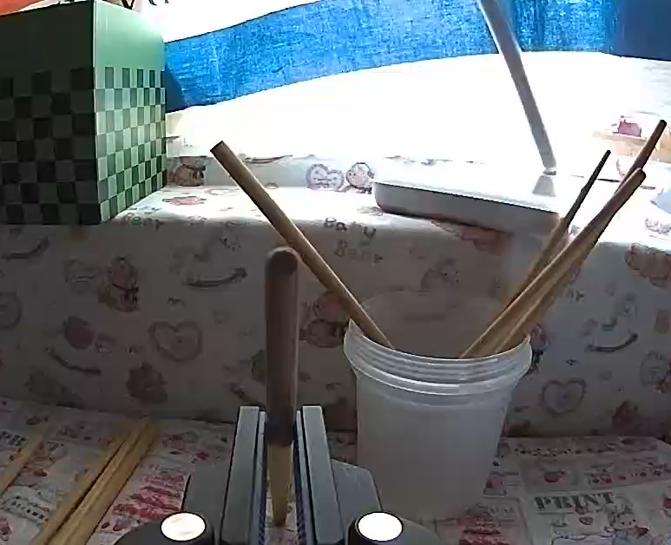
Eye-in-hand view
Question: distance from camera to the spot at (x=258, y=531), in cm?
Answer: approx. 7.6 cm

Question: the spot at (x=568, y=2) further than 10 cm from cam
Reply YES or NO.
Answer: YES

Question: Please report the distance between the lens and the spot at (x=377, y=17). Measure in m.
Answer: approx. 0.381 m

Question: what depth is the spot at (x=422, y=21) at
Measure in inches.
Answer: approx. 14.7 in

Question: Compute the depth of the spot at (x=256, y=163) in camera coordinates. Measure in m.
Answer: approx. 0.407 m

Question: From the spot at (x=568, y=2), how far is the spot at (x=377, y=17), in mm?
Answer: approx. 161 mm

